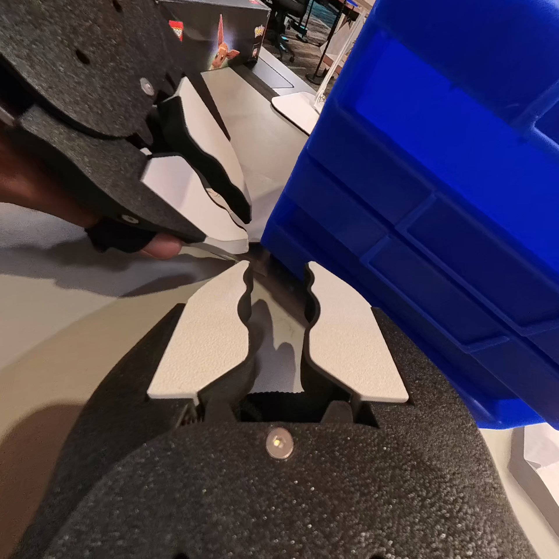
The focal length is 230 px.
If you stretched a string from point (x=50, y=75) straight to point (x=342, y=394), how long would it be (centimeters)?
Approximately 12.0 centimeters.
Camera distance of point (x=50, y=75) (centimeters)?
The depth is 6.5 centimeters.
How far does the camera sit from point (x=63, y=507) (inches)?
Looks like 1.7 inches.
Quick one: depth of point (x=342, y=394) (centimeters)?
Roughly 6.5 centimeters from the viewpoint.
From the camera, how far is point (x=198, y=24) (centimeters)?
The camera is 29.6 centimeters from point (x=198, y=24).
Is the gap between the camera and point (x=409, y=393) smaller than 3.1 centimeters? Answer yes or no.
no
